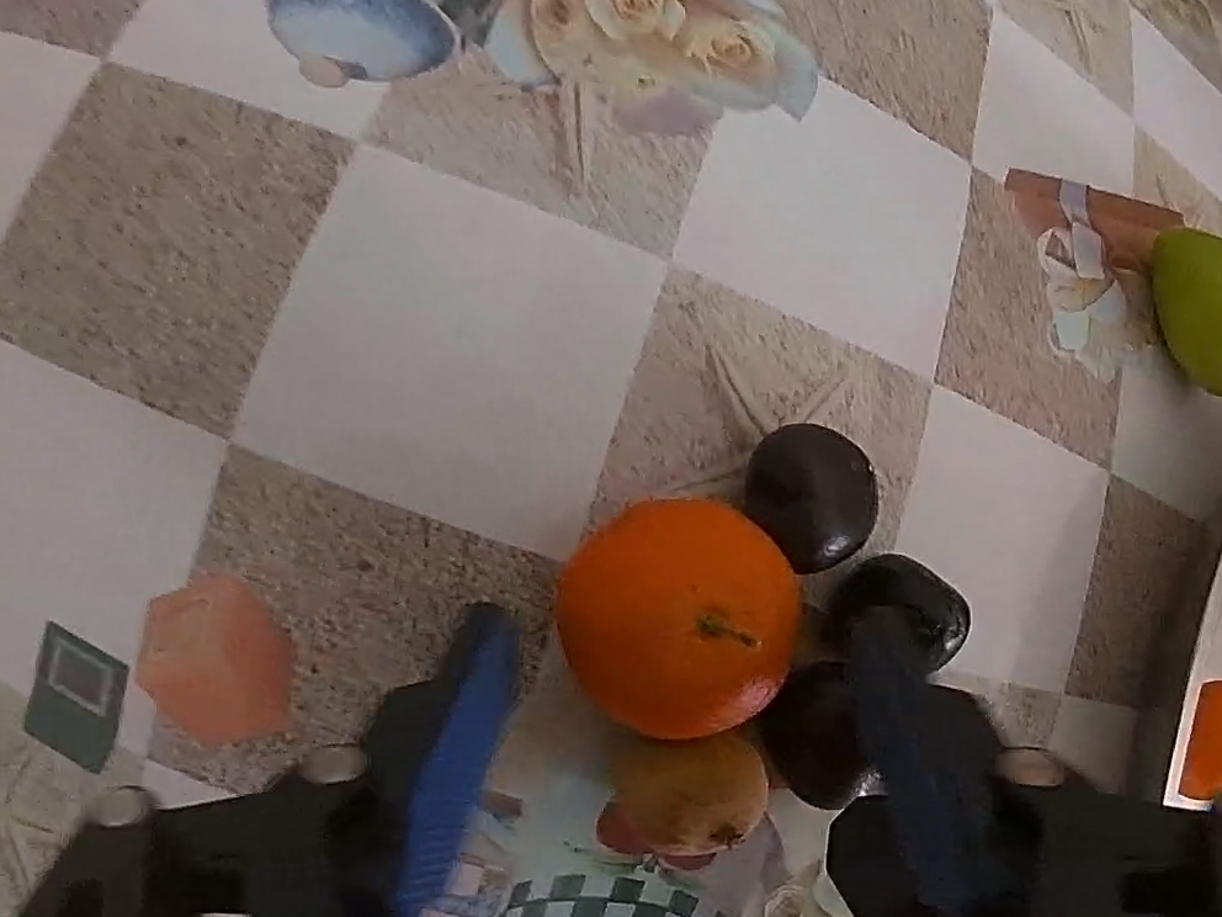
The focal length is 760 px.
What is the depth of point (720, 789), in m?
0.115
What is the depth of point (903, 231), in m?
0.166
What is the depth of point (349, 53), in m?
0.130
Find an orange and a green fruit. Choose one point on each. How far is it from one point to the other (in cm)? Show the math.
Orange: pixel (678, 605), depth ≈ 10.7 cm
Green fruit: pixel (1212, 300), depth ≈ 17.1 cm
Difference across the image ≈ 16.1 cm
Depth difference = 17.1 − 10.7 = 6.4 cm
Distance = √(difference across the image² + depth difference²) = √(16.1² + 6.4²) = 17.3 cm
